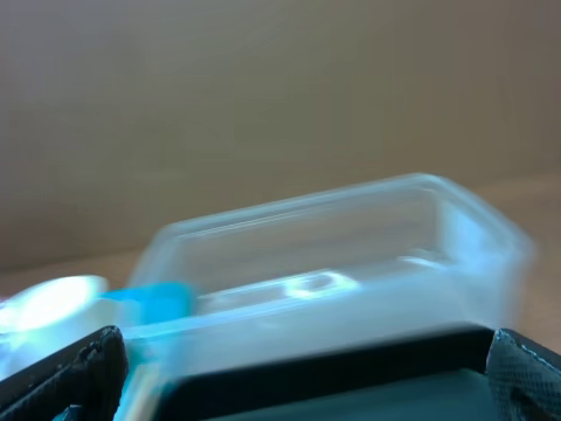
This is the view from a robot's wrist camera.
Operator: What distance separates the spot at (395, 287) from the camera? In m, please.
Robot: 0.265 meters.
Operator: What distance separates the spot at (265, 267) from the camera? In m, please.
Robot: 0.461 meters.
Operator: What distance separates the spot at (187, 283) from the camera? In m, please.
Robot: 0.435 meters.
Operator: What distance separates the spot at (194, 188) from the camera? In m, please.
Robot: 0.620 meters.
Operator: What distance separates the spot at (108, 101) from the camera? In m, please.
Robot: 0.563 meters.
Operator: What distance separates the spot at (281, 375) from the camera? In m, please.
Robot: 0.297 meters.
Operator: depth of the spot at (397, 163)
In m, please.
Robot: 0.600 meters.
